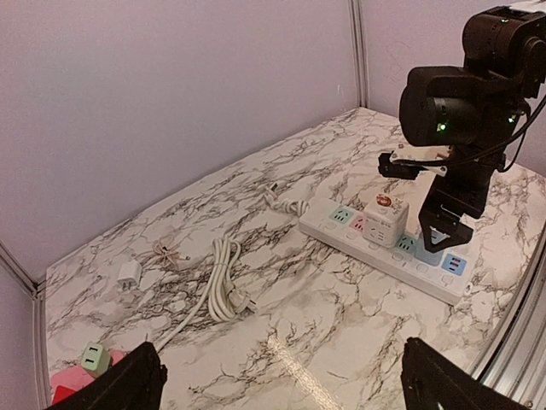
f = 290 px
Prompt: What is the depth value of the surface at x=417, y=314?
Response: Around 35.3 cm.

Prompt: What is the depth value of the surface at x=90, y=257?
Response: Around 56.8 cm.

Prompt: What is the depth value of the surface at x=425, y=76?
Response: Around 19.8 cm.

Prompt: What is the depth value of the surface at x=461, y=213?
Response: Around 26.9 cm.

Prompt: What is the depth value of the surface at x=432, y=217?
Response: Around 28.2 cm.

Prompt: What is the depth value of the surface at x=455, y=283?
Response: Around 34.3 cm.

